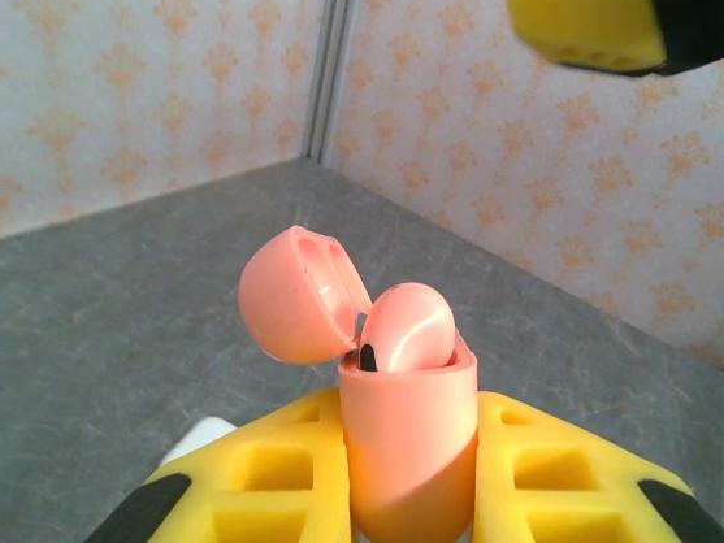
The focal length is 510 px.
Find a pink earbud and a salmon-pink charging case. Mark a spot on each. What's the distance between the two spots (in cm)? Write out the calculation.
Pink earbud: pixel (407, 335), depth ~ 7.7 cm
Salmon-pink charging case: pixel (410, 420), depth ~ 7.0 cm
Gap across the image ~ 1.0 cm
Depth gap = 7.7 - 7.0 = 0.7 cm
Straight-line distance = sqrt(gap across the image**2 + depth gap**2) = sqrt(1.0**2 + 0.7**2) = 1.2 cm
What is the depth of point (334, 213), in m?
0.739
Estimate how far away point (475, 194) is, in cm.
79.9
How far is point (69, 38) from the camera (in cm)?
52.1
